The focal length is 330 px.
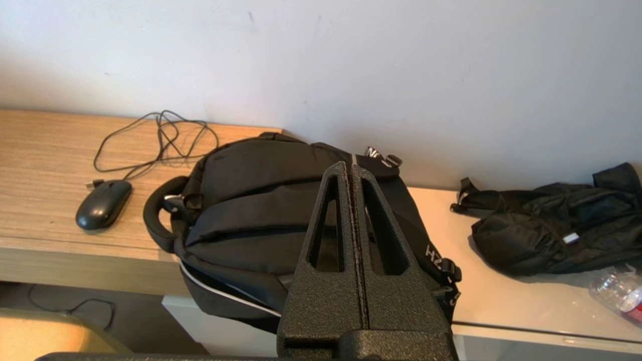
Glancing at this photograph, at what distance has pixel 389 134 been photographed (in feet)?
2.491

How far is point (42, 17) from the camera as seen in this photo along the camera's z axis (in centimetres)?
64.5

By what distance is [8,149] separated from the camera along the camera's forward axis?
0.745 metres

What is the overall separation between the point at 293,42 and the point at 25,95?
2.303 feet

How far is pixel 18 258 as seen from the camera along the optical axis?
25.78 inches

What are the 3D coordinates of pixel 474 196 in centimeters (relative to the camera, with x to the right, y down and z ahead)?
(36.3, 2.8, 77.1)

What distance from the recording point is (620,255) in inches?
24.28

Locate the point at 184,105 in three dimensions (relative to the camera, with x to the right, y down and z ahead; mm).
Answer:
(-323, -188, 767)

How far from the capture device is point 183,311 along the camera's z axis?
0.738m

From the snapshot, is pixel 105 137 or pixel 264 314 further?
pixel 105 137

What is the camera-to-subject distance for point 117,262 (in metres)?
0.591

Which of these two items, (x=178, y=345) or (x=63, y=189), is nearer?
(x=63, y=189)

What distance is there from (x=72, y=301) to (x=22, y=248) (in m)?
0.882

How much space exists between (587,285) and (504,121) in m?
0.383

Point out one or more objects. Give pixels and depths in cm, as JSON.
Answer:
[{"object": "black backpack", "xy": [261, 205], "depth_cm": 46.2}]

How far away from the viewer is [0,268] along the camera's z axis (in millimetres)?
708

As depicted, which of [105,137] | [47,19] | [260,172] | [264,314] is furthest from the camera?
[105,137]

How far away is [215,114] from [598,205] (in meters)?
0.874
